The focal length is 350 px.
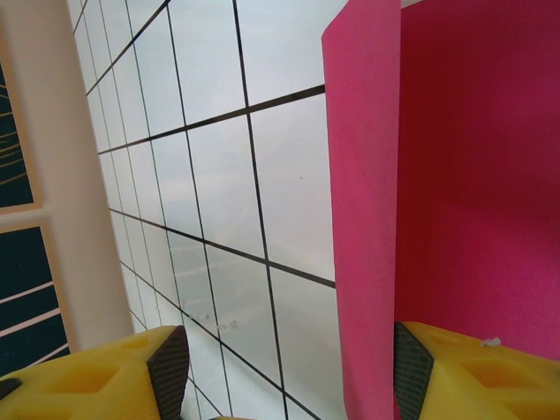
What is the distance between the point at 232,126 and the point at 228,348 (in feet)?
0.672

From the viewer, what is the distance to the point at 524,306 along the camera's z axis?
113 millimetres

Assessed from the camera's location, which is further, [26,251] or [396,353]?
[26,251]

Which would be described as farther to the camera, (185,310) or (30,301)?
(30,301)

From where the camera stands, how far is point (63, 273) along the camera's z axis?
640mm

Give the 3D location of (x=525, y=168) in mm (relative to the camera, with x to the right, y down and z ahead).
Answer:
(75, -13, 105)

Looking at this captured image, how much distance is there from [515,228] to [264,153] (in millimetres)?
139

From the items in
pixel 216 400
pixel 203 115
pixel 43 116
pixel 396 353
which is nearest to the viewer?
pixel 396 353

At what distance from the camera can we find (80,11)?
20.16 inches

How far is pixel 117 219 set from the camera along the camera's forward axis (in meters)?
0.599

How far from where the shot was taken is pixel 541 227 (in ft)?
0.344

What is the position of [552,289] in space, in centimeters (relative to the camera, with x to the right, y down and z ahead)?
(8.4, 2.5, 10.6)

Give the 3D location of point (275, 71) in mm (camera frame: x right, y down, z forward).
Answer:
(-3, -76, 190)

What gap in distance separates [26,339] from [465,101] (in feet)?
2.519

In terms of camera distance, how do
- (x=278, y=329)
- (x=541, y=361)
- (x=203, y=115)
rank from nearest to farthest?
(x=541, y=361) → (x=278, y=329) → (x=203, y=115)

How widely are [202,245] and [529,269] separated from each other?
10.19 inches

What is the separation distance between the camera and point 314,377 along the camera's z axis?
0.717 feet

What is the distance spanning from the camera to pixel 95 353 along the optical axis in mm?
73

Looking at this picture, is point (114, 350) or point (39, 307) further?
point (39, 307)

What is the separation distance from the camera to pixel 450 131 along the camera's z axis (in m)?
0.121

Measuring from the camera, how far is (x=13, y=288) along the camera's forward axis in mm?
601

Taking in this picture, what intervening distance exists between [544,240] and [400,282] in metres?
0.057

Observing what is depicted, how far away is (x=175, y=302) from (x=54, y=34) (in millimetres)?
529
